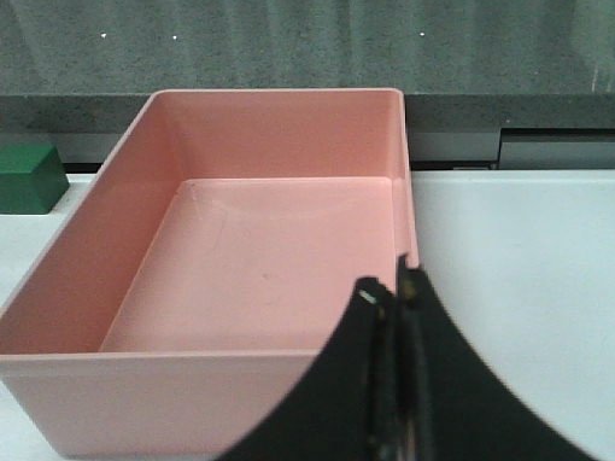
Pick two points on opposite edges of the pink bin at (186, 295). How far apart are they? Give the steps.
True size: about 36.6 cm
Edge pixels: (39, 426), (374, 89)
Size in pixels = sqrt((374 - 39)^2 + (426 - 89)^2) = 475 px
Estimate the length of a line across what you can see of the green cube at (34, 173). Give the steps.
True size: about 6.8 cm
Edge pixels: (34, 144), (34, 214)
Size in pixels = 214 - 144 = 70 px
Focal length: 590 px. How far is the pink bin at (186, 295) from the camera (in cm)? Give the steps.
Depth = focal length * true size / size in pixels = 590 * 36.6 / 475 = 45.5 cm
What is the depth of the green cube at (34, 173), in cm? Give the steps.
Depth = focal length * true size / size in pixels = 590 * 6.8 / 70 = 57.3 cm
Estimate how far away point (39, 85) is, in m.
0.599
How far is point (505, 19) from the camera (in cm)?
77.1
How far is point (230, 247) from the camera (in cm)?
52.8
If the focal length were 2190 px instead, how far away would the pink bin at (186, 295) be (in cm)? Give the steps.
Depth = focal length * true size / size in pixels = 2190 * 36.6 / 475 = 168.7 cm
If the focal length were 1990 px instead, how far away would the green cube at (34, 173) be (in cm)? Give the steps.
Depth = focal length * true size / size in pixels = 1990 * 6.8 / 70 = 193.3 cm
